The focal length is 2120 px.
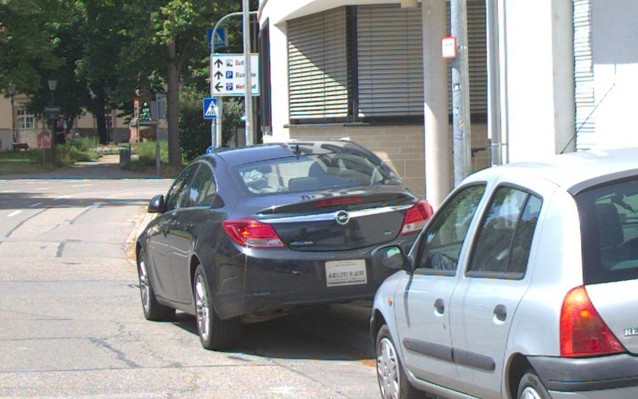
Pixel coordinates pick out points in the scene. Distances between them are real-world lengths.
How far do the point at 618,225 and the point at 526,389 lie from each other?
3.10ft

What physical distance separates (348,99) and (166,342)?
55.3 ft

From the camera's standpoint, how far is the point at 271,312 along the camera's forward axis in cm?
1509

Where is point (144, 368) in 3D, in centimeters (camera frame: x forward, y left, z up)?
(1483, 122, -118)

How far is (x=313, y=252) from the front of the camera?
15.1 m

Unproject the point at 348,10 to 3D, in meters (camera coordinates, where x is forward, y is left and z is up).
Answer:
(32.62, -0.45, 2.88)

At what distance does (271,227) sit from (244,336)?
969mm

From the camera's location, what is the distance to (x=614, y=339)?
29.1ft

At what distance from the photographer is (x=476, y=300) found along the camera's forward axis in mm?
10187

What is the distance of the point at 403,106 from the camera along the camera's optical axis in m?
32.0

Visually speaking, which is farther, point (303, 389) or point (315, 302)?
point (315, 302)

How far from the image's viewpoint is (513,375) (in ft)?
31.6

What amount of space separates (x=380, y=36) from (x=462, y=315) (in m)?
21.9

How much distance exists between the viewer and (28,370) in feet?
48.4

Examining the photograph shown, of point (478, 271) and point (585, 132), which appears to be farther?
point (585, 132)

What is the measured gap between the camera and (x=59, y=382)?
13.9 m

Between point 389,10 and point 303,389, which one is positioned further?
point 389,10

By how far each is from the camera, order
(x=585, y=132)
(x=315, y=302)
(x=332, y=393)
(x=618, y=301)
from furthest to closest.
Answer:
(x=585, y=132), (x=315, y=302), (x=332, y=393), (x=618, y=301)

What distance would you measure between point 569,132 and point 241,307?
4965mm

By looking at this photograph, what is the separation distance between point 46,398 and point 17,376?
3.93 ft

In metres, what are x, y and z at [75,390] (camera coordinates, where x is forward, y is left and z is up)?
(13.53, 1.56, -1.21)

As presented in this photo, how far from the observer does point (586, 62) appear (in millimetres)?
18832

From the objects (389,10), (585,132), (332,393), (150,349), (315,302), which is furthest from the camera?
(389,10)
